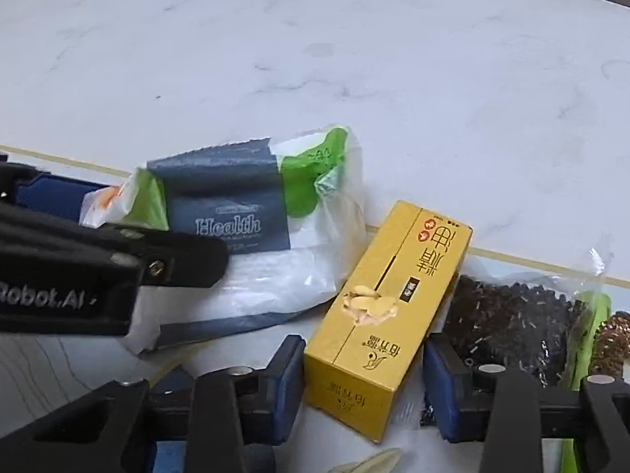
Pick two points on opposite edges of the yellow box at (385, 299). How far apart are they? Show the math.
True size ≈ 7.7 cm
Edge pixels: (333, 416), (426, 210)
Size in the image = √((426 − 333)² + (416 − 210)²) = 226 px
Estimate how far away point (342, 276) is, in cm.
17.9
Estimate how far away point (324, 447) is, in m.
0.16
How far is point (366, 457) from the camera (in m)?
0.16
